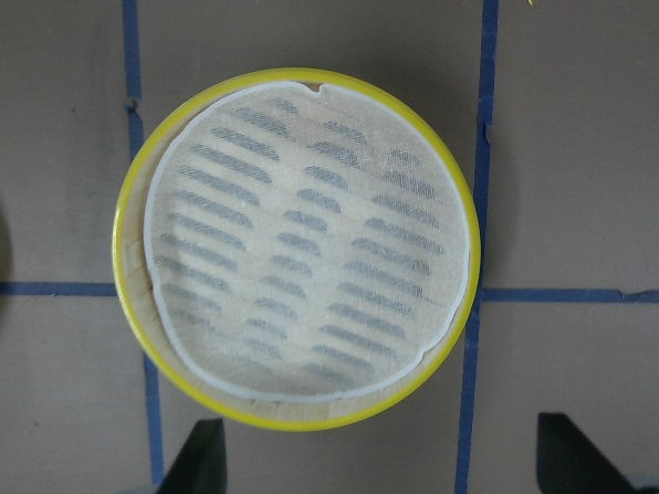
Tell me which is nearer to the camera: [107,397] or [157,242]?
[157,242]

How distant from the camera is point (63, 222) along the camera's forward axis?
37.1 centimetres

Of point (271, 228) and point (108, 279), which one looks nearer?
point (271, 228)

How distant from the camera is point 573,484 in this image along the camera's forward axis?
0.406ft

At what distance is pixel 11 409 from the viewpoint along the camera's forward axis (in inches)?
15.81

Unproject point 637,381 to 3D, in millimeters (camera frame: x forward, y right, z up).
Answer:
(377, 229, -100)

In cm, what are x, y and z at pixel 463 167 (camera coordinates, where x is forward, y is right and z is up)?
(35.1, 9.2, 5.5)

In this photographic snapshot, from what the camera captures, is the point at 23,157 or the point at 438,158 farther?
the point at 23,157

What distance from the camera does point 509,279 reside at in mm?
366

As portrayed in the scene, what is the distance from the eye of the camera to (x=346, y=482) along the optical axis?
0.403 meters

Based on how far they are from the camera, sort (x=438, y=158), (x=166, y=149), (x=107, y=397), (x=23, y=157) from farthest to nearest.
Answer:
(x=107, y=397), (x=23, y=157), (x=166, y=149), (x=438, y=158)

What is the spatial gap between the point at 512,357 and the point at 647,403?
0.360 ft

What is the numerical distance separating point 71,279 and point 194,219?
0.115 m

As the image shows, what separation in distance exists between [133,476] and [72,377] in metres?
0.093

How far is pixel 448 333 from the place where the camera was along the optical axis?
31.8 centimetres

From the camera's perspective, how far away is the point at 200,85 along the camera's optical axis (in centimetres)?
34.9

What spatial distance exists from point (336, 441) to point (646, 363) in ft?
0.780

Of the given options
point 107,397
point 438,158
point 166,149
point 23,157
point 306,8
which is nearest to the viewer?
point 438,158

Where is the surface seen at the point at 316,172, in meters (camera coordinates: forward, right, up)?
(0.333, -0.008, 0.048)

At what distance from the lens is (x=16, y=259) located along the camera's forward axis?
14.86 inches

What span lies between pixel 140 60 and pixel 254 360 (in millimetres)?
218

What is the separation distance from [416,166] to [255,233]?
0.372 ft

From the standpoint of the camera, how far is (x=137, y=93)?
0.351 meters
